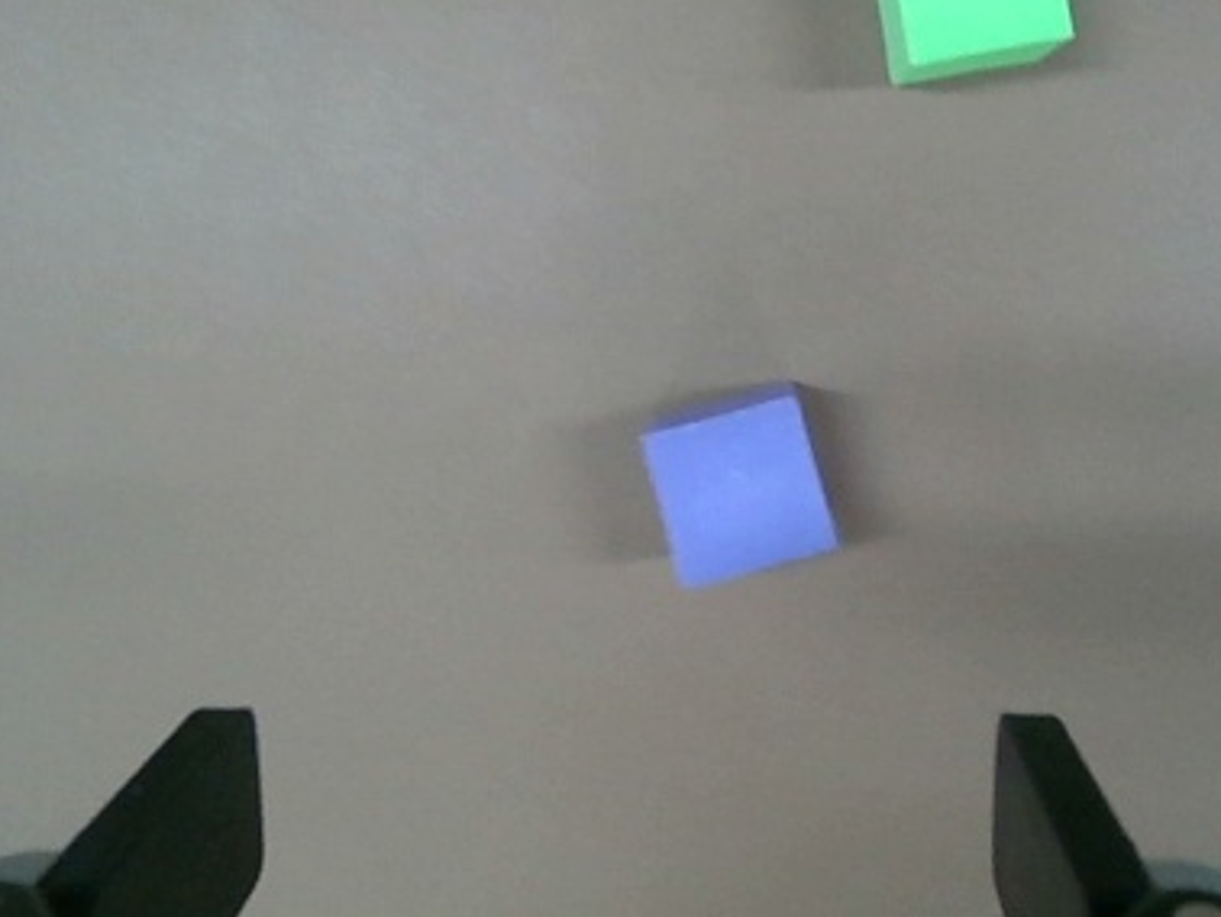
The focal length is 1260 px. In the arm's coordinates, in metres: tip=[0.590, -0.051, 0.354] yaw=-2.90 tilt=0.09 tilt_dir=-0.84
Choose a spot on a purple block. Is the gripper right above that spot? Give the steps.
Purple block: pixel (734, 463)
Where the gripper would land: (712, 472)
Error right in the image ≈ 0.008 m
Error up in the image ≈ 0.003 m
Image right, in the arm's axes = (cos(yaw), sin(yaw)) = (cos(-2.90), sin(-2.90)) = (-0.971, -0.239)
Image up, in the arm's axes = (-sin(yaw), cos(yaw)) = (0.239, -0.971)
Move = error right · image right + error up · image up = 0.008 · (-0.971, -0.239) + 0.003 · (0.239, -0.971) = (-0.007, -0.005) m
Goal = tip + move = (0.590, -0.051) + (-0.007, -0.005) = (0.583, -0.056) m
Distance to move = √((-0.007)² + (-0.005)²) = 0.009 m
Lined up (within 0.02 m)? 0.009 < 0.02, so yes
